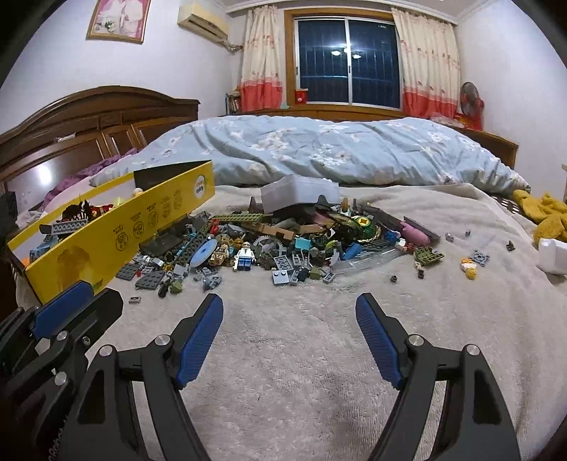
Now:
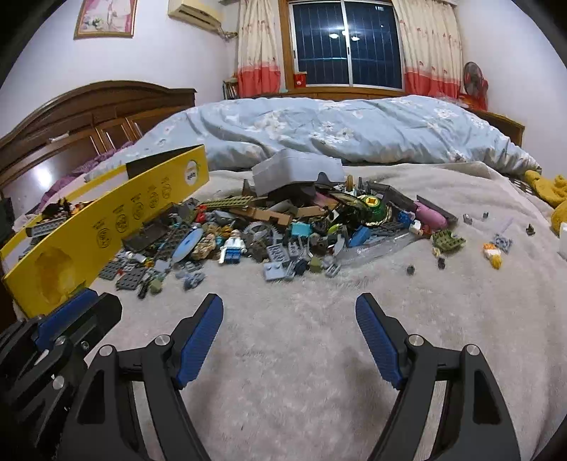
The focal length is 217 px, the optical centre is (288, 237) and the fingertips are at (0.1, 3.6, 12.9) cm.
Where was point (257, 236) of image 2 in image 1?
[265, 248]
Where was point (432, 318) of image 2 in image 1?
[409, 317]
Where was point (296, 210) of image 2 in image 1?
[299, 227]
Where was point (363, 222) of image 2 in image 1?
[355, 239]
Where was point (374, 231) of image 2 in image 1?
[364, 247]
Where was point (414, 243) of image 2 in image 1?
[398, 257]
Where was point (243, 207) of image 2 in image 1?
[253, 222]
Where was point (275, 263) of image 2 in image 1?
[282, 271]
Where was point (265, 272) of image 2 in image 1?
[273, 278]
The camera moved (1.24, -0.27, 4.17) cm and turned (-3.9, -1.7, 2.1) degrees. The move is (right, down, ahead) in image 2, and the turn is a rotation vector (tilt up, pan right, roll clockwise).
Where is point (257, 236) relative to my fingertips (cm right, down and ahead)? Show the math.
Same point in image 1: (265, 248)
Lens distortion: small
With the camera's turn undone = (265, 248) rotated by (3.9, 1.7, -2.1) degrees = (272, 234)
Shift in x = 272 − 257 = 15 px
Pixels from centre = 272 − 288 = -16 px
Depth = (focal length × move right − pixels from centre × move ahead) / shift = (217 × 1.24 − (-16) × 4.17) / 15 = (269.08 − (-66.72)) / 15 = 335.8 / 15 = 22.4 cm
Right of the camera = (x − centre x) × depth / focal length = (257 − 288) × 22.4 / 217 = -3.2 cm
Down from the camera = (y − centre y) × depth / focal length = (236 − 237) × 22.4 / 217 = -0.1 cm
From the fingertips = (right, down, depth) − fingertips = (-3.2, -0.1, 22.4) − (0.1, 3.6, 12.9) = (-3.3, -3.7, 9.5) cm
Is that point where the fingertips would close? no
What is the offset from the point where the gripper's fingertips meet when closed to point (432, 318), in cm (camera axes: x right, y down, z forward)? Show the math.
Same point in image 1: (409, 317)
Lens distortion: too large to triangulate
Estimated depth ≈ 12.9 cm
Right of the camera ≈ 10.8 cm
Down from the camera ≈ 6.1 cm
From the fingertips = (right, down, depth) − fingertips = (10.8, 6.1, 12.9) − (0.1, 3.6, 12.9) = (10.7, 2.5, 0.0) cm
Is that point where the fingertips would close? no
